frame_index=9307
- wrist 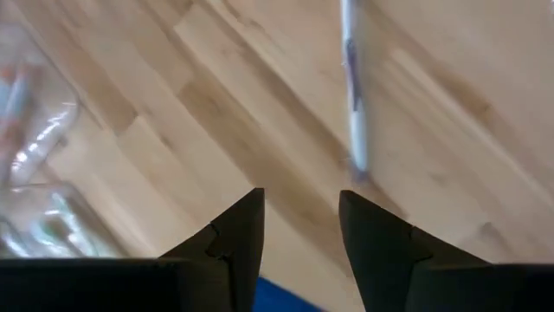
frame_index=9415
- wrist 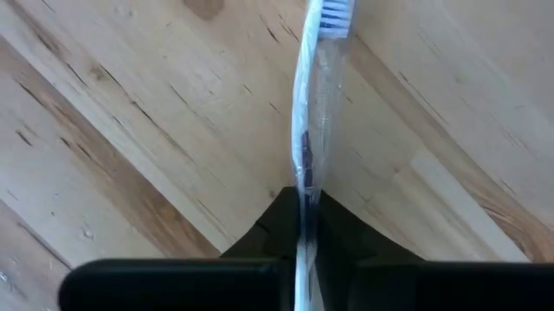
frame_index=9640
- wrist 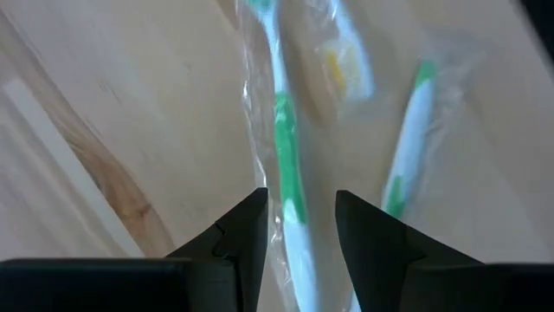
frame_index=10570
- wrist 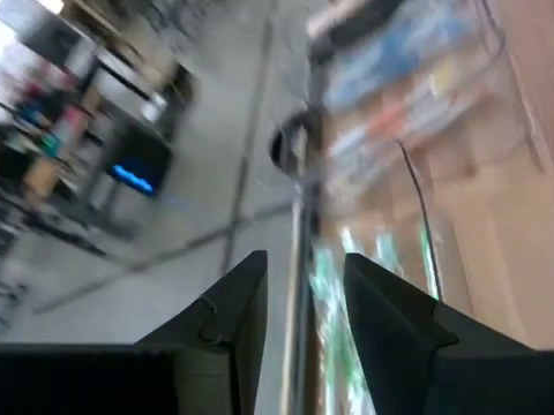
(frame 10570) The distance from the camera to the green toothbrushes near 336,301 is 14 inches.
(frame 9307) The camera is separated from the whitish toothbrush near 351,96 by 10 inches.
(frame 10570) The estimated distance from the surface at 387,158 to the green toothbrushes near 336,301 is 7 inches.
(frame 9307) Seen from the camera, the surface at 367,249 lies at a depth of 3 inches.
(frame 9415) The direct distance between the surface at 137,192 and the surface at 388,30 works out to 4 inches.
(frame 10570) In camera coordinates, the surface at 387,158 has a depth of 17 inches.
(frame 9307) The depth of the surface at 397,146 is 9 inches.
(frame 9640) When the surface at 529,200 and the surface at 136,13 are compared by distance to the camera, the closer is the surface at 136,13.
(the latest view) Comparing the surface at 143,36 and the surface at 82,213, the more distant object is the surface at 143,36.
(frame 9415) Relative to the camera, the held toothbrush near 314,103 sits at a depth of 4 inches.
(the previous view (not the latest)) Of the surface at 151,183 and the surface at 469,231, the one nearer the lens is the surface at 151,183.
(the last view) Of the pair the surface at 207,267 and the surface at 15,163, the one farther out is the surface at 15,163.
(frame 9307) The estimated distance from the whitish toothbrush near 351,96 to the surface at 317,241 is 5 inches.
